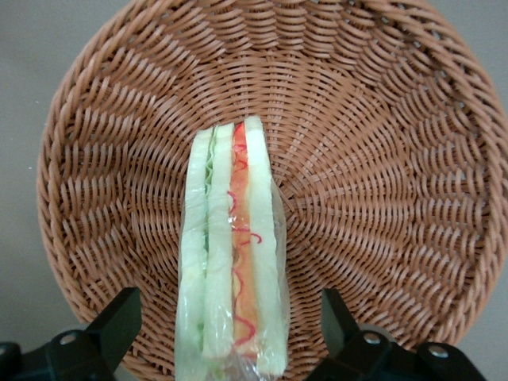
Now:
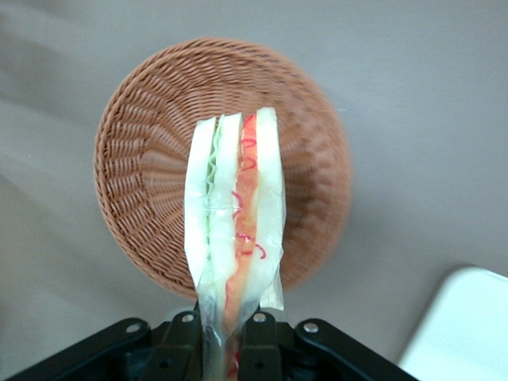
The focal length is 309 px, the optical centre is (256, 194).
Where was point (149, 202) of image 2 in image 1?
[130, 223]
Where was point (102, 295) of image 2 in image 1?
hidden
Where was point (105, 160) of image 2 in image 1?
[66, 143]
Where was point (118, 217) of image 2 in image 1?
[73, 246]
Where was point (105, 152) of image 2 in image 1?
[69, 127]
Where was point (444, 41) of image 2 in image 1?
out of view
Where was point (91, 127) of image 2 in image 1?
[44, 76]
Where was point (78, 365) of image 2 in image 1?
on the gripper
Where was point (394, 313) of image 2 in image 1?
out of view
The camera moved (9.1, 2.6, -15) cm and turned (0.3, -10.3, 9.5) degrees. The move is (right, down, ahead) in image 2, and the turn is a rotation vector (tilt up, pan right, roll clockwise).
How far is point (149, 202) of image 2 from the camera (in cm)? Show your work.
Same point in image 1: (130, 223)
Lens distortion: small
Without the rotation = (130, 223) rotated by (-0.3, 10.3, -9.5) degrees = (197, 238)
Disparity in x = 197 - 149 = 48 px
Pixels from centre = 197 - 256 = -59 px
Depth = (focal length × move right - pixels from centre × move ahead) / disparity = (309 × 9.1 - (-59) × (-15)) / 48 = (2811.9 - 885) / 48 = 1926.9 / 48 = 40.1 cm
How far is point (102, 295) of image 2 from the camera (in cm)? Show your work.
Same point in image 1: hidden, so can't triangulate
Estimated depth ≈ 46.3 cm
